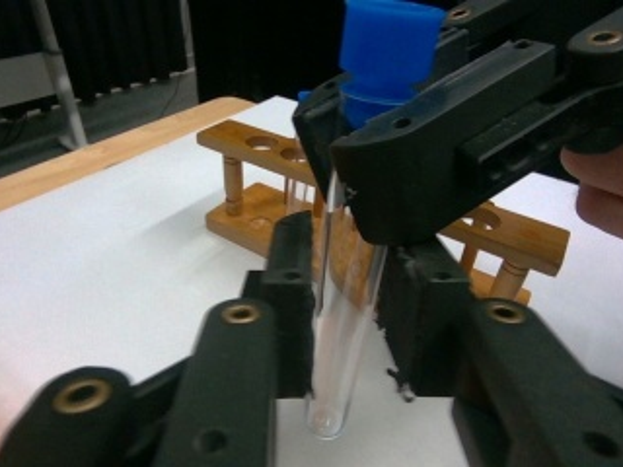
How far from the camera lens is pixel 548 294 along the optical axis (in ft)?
1.019

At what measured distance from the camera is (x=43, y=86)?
5.169ft

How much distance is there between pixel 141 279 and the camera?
29.9cm

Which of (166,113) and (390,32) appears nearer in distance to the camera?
(390,32)

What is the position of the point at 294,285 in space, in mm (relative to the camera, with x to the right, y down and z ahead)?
(-3, 9, 75)

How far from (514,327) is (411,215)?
24 mm

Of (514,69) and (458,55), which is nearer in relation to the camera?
(514,69)

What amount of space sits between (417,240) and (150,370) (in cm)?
21.5

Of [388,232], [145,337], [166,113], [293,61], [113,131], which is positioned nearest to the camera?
[388,232]

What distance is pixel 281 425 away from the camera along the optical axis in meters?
0.220

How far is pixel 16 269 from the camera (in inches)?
11.83

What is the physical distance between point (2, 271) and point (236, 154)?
0.615 ft

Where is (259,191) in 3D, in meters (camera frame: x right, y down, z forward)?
(-0.046, -0.037, 0.373)

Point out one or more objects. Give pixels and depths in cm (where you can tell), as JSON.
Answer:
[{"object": "clear test tube", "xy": [337, 388]}, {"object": "small wooden tube rack", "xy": [518, 238], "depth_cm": 21.9}]

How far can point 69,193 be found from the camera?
381 mm

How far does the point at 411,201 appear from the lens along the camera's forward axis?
66mm

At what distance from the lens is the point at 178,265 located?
313mm

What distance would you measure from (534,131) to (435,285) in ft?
0.095
